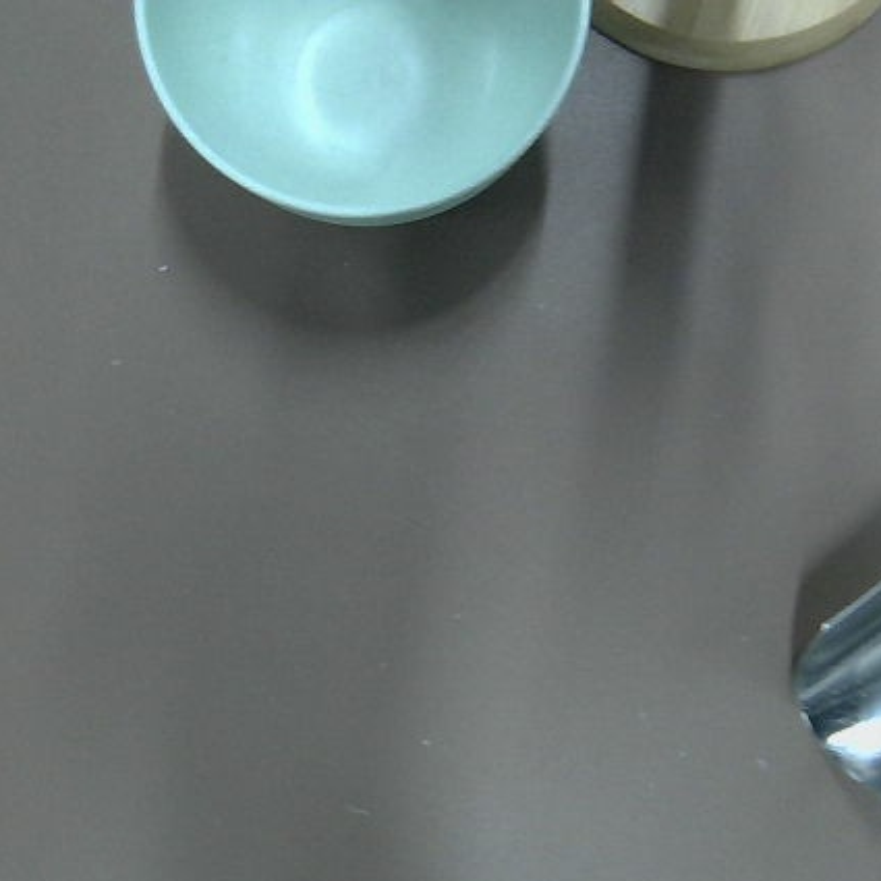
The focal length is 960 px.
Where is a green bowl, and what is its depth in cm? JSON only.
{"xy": [359, 94], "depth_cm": 33.6}
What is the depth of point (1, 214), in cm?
33.8
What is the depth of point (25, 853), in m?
0.331
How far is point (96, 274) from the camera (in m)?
0.338
